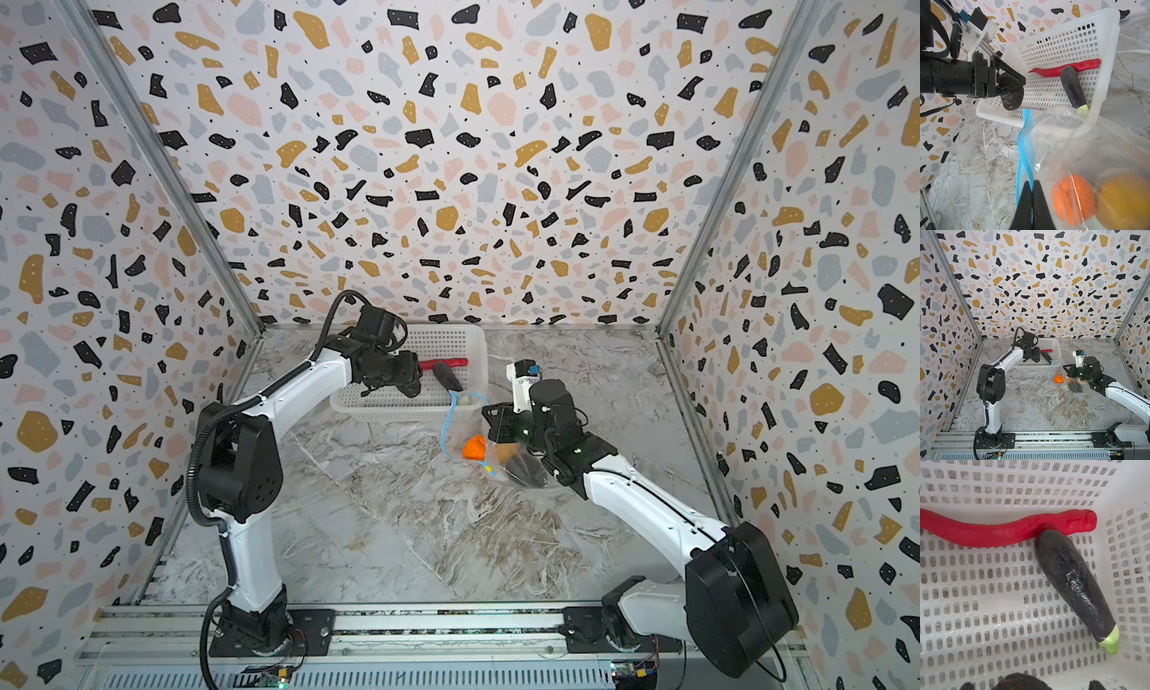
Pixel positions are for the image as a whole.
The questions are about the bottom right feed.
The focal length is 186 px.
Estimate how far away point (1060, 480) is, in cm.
19.3
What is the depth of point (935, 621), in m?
0.191
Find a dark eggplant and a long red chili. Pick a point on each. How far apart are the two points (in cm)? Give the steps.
Dark eggplant: at (1073, 583), depth: about 19.1 cm
Long red chili: at (981, 531), depth: about 19.1 cm
Offset across the image: about 10.7 cm
Depth offset = 19.1 - 19.1 = 0.0 cm
Distance = sqrt(offset across the image^2 + depth offset^2) = sqrt(10.7^2 + 0.0^2) = 10.7 cm
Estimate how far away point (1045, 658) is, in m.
0.221
